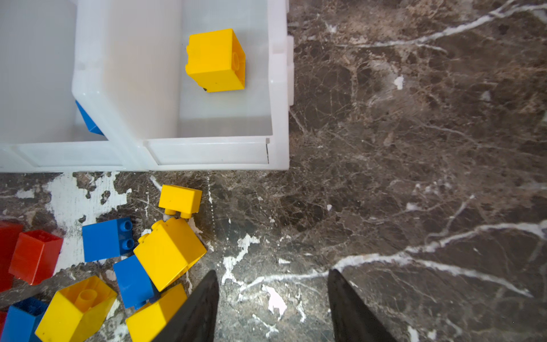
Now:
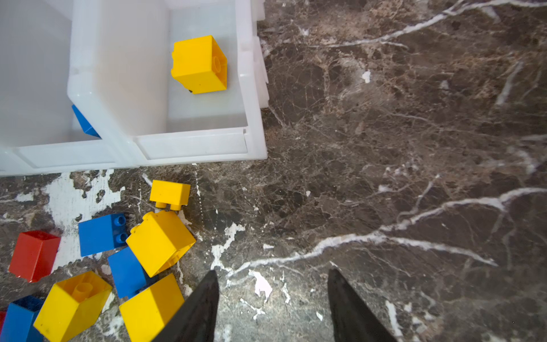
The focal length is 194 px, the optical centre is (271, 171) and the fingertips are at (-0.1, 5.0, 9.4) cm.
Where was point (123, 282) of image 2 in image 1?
[129, 291]
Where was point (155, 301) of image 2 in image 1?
[163, 315]
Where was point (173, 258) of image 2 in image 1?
[183, 271]
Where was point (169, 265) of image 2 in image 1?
[178, 276]
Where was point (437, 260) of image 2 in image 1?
[466, 287]
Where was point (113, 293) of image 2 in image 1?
[118, 300]
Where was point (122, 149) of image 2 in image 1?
[131, 152]
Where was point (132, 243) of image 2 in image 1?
[140, 253]
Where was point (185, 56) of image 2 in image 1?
[202, 52]
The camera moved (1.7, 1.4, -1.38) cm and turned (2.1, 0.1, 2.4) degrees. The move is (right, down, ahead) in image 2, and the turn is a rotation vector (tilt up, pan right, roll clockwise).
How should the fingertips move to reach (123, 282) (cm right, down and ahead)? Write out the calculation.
In image 1: (129, 291)
Lens distortion: small
Corrected for the turn = (129, 291) rotated by (-2.1, -0.1, -2.4) degrees = (130, 307)
Shift in y = 307 − 282 = 25 px
Pixels from centre = 307 − 171 = 136 px
Depth = (focal length × move down − pixels from centre × move ahead) ÷ shift = (194 × 1.4 − 136 × (-1.38)) ÷ 25 = (271.6 − (-187.68)) ÷ 25 = 459.28 ÷ 25 = 18.4 cm
Right of the camera ≈ -14.2 cm
Down from the camera ≈ 9.9 cm
Offset = (right, down, depth) − fingertips = (-14.2, 9.9, 18.4) − (-0.1, 5.0, 9.4) = (-14.1, 4.9, 9.0) cm
Would closing now pinch that exact spot? no
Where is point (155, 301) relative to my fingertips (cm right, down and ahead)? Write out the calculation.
In image 1: (163, 315)
Lens distortion: small
Corrected for the turn = (163, 315) rotated by (-2.1, -0.1, -2.4) degrees = (166, 331)
Shift in y = 331 − 301 = 30 px
Pixels from centre = 331 − 171 = 160 px
Depth = (focal length × move down − pixels from centre × move ahead) ÷ shift = (194 × 1.4 − 160 × (-1.38)) ÷ 30 = (271.6 − (-220.8)) ÷ 30 = 492.4 ÷ 30 = 16.4 cm
Right of the camera ≈ -10.0 cm
Down from the camera ≈ 10.4 cm
Offset = (right, down, depth) − fingertips = (-10.0, 10.4, 16.4) − (-0.1, 5.0, 9.4) = (-9.9, 5.4, 7.0) cm
Would closing now pinch that exact spot? no
